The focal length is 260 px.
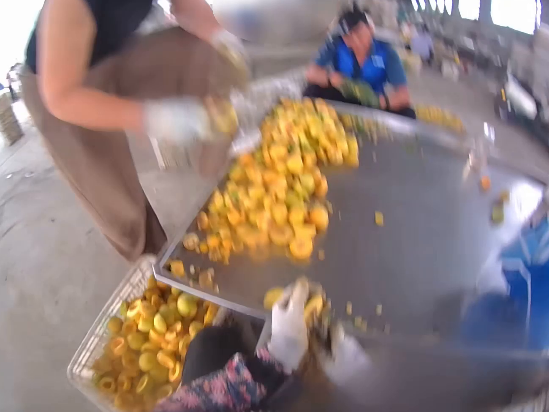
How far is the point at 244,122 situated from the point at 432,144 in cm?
127.1

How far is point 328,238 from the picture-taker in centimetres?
69.8

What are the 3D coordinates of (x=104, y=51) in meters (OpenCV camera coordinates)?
(-0.447, -0.428, 0.499)

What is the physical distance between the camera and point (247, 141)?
2.901 ft

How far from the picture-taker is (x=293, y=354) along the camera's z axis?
34.6 centimetres

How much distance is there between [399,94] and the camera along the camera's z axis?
1.269 m

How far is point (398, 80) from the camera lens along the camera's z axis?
127.1 cm

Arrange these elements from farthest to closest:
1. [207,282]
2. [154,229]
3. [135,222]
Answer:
[154,229], [135,222], [207,282]

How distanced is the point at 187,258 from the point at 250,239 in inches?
7.08

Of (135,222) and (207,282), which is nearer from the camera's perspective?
(207,282)

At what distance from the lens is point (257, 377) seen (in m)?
0.333

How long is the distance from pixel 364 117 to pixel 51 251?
1902 millimetres

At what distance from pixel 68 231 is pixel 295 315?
1.486 metres

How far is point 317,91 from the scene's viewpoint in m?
1.283

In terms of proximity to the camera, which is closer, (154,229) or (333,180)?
(333,180)

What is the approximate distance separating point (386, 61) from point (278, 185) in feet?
3.665

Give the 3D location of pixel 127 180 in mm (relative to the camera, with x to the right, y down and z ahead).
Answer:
(-435, -81, 682)

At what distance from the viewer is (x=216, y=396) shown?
0.297m

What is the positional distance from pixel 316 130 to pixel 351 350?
799 millimetres

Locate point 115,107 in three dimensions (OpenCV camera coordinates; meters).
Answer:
(-0.354, -0.231, 0.480)

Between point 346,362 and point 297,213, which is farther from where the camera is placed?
point 297,213

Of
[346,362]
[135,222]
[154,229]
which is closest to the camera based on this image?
[346,362]

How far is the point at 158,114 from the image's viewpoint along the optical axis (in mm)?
440
